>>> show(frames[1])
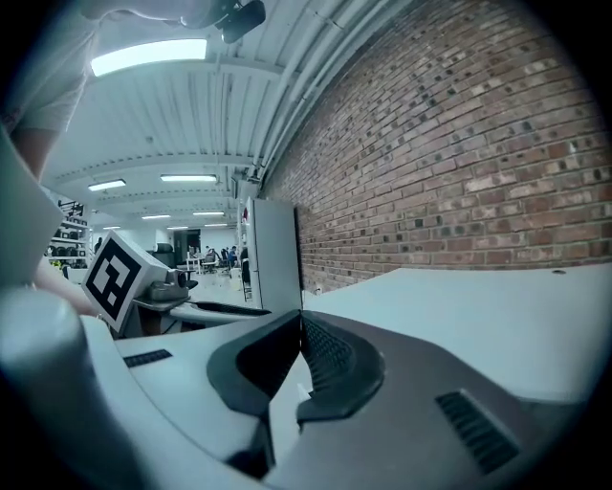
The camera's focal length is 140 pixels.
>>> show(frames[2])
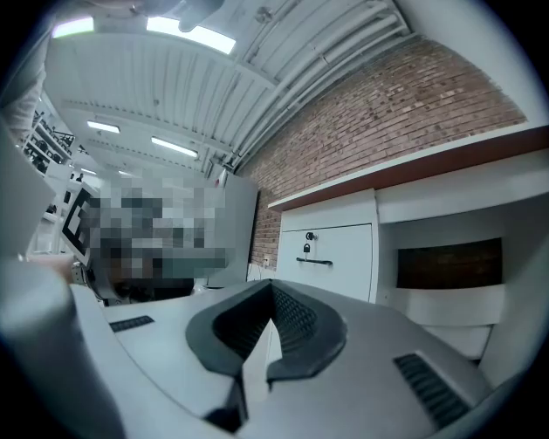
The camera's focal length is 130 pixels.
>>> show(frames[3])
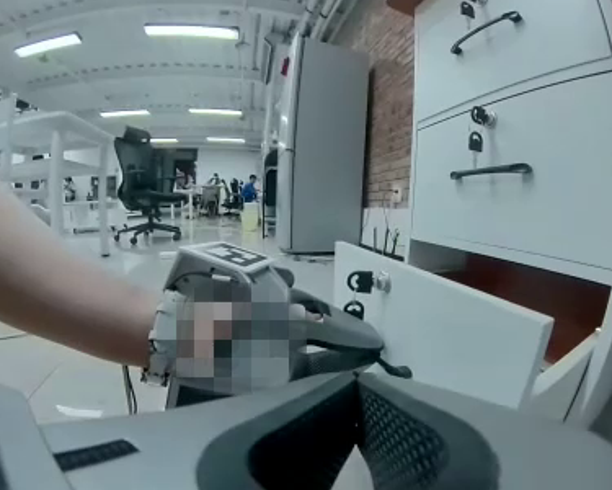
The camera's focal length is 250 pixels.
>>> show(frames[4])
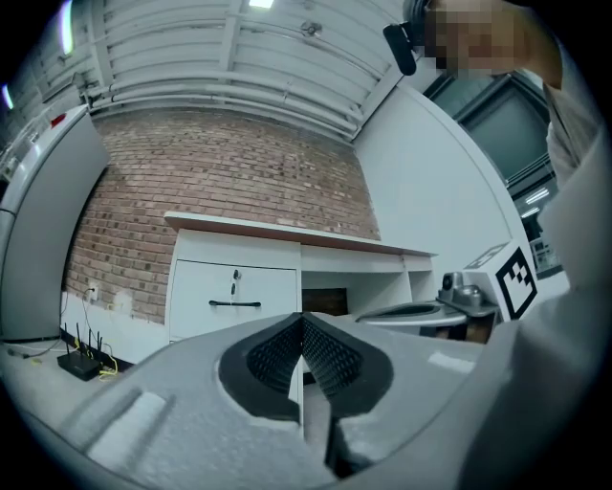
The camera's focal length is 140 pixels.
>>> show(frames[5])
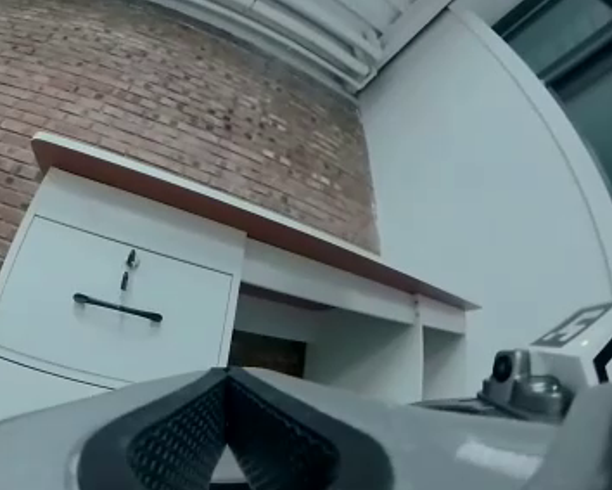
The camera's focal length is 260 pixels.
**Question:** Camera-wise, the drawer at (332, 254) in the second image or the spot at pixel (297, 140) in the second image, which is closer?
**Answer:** The nearer one is the drawer at (332, 254) in the second image.

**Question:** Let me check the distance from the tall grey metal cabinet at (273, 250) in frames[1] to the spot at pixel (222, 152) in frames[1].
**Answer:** I'd say 7.8 ft.

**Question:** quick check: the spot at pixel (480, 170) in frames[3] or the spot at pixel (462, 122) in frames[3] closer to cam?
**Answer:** The spot at pixel (480, 170) in frames[3] is nearer.

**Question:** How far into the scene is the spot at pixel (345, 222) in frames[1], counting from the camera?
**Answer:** Looks like 3.6 ft.

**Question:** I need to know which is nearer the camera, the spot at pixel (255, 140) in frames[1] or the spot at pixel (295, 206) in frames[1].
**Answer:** The spot at pixel (295, 206) in frames[1] is nearer.

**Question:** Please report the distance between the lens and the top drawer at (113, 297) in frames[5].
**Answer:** 0.9 ft from the camera.

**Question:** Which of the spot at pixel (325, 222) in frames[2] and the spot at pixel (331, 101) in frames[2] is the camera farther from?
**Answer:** My answer is the spot at pixel (331, 101) in frames[2].

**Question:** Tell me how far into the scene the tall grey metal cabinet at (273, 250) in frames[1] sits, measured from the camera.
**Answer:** Roughly 5.4 ft from the viewpoint.

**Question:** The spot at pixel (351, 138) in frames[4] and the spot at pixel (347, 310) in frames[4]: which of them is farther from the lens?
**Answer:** The spot at pixel (351, 138) in frames[4] sits farther back.

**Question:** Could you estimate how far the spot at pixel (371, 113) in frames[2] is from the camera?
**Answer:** Close to 2.4 ft.

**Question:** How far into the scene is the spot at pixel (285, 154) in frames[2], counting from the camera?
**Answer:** Depth: 5.4 ft.

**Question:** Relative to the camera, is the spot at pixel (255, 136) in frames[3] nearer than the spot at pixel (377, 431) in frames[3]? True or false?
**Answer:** False.

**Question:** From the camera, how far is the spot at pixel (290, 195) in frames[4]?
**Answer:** Depth: 3.7 ft.

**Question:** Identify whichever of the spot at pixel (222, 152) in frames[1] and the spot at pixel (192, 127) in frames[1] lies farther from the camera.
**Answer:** The spot at pixel (222, 152) in frames[1] is the farther one.

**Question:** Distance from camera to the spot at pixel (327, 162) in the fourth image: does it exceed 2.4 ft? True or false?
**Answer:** True.

